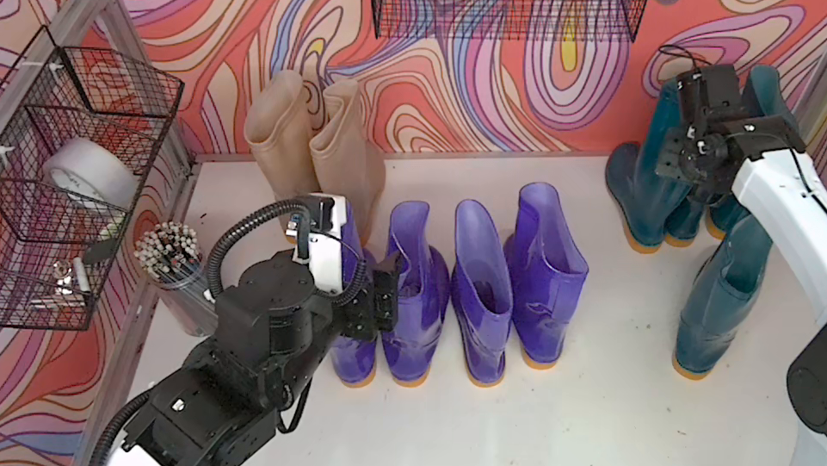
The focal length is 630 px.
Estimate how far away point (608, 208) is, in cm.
115.4
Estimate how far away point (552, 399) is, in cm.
92.4
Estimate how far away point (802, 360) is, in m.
0.549
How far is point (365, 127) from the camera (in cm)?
121.4
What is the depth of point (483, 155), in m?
1.264
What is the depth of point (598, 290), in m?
1.035
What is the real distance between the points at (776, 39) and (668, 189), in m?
0.377
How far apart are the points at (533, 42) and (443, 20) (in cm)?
16.1
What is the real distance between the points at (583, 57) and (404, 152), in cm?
39.4
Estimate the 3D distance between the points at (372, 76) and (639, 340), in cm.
63.9
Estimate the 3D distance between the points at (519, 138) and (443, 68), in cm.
21.9
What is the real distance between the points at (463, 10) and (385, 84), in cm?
20.1
